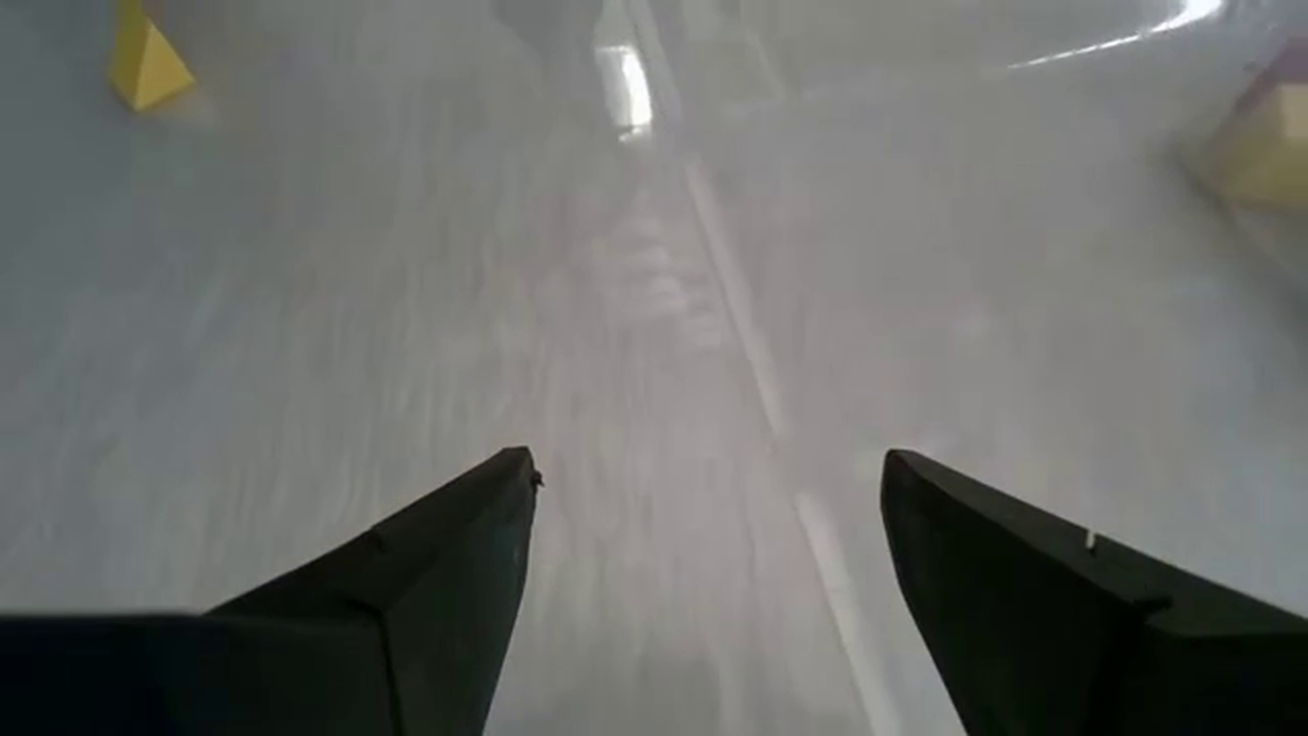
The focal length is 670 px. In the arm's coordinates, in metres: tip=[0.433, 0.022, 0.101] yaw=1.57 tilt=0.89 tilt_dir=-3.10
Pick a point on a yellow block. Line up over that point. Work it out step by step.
Yellow block: at (148, 68)
Where the gripper would land: (706, 603)
Error right in the picture ≈ -0.240 m
Error up in the picture ≈ 0.226 m
Picture right, in the arm's axes = (cos(yaw), sin(yaw)) = (cos(1.57), sin(1.57)) = (0.001, 1.000)
Picture up, in the arm's axes = (-sin(yaw), cos(yaw)) = (-1.000, 0.001)
Move = error right × picture right + error up × picture up = -0.240 × (0.001, 1.000) + 0.226 × (-1.000, 0.001) = (-0.226, -0.240) m
Goal = tip + move = (0.433, 0.022) + (-0.226, -0.240) = (0.207, -0.218) m
Length of the move = √((-0.226)² + (-0.240)²) = 0.330 m
Lined up before the move (within 0.02 m)? 0.330 ≥ 0.02, so no
